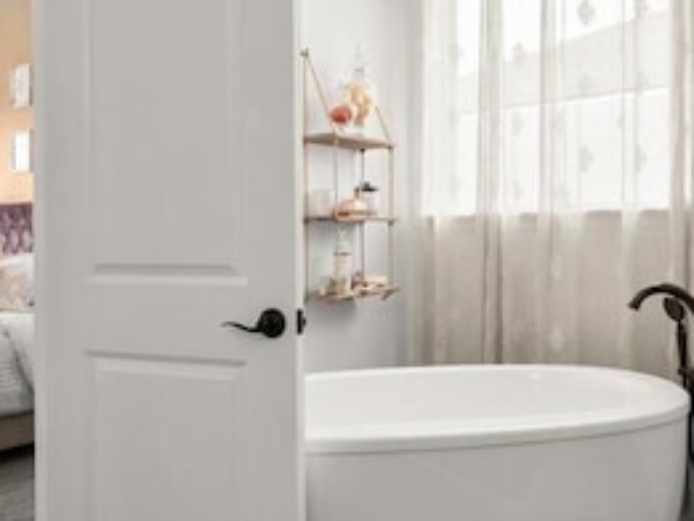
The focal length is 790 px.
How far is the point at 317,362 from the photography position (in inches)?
125

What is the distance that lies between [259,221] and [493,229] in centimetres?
164

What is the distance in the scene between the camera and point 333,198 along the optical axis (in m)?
3.23

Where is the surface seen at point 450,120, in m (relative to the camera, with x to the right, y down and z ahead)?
(0.45, -0.60, 3.38)

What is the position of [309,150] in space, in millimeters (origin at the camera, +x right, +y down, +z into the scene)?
(-138, -438, 3159)

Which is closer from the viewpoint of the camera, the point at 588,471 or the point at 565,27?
the point at 588,471

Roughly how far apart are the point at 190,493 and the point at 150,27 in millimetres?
1097

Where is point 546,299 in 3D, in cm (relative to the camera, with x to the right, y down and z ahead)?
(80, 15, 312)

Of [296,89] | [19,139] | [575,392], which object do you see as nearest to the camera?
[296,89]

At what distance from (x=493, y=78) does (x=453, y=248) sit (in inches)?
28.8

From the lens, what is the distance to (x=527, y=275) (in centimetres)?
317

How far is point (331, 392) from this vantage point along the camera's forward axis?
2.76 m

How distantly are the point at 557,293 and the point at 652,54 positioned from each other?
98cm

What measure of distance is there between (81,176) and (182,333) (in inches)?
19.8

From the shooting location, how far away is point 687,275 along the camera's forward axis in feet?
9.06

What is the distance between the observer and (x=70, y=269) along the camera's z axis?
208cm

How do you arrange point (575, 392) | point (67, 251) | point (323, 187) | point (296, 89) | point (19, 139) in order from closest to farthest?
point (296, 89), point (67, 251), point (575, 392), point (323, 187), point (19, 139)

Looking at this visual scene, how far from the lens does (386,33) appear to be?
349cm

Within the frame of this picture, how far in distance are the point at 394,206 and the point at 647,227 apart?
111 centimetres

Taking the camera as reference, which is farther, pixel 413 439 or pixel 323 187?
pixel 323 187

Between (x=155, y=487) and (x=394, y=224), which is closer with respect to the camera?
(x=155, y=487)

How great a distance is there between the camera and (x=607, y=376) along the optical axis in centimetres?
262

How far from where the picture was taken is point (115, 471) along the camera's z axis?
6.53ft
